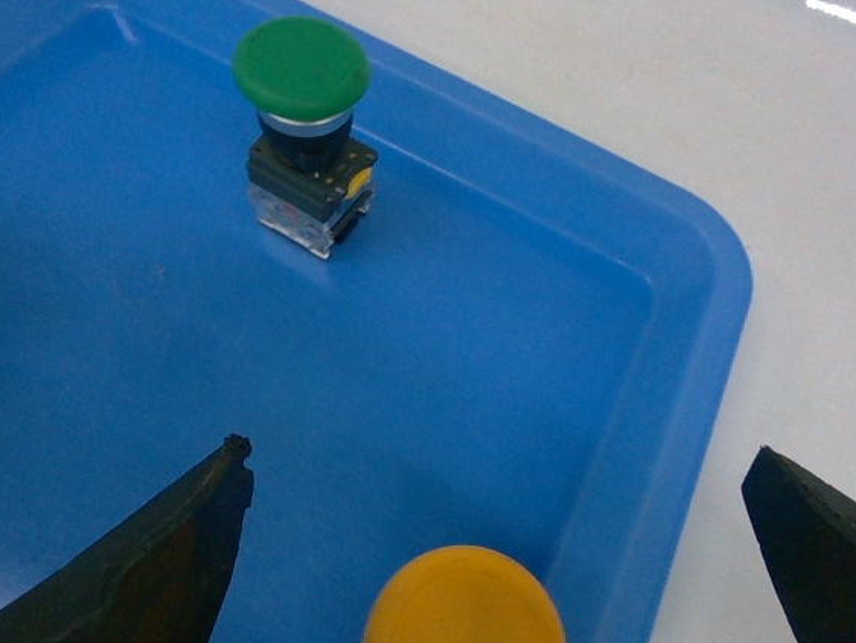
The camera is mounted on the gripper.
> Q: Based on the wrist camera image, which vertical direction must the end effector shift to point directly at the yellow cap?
To be aimed dead at the yellow cap, I should move in my camera view down.
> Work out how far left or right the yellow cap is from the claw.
With respect to the gripper tips, the lateral displacement of the yellow cap is 0.4 cm to the left.
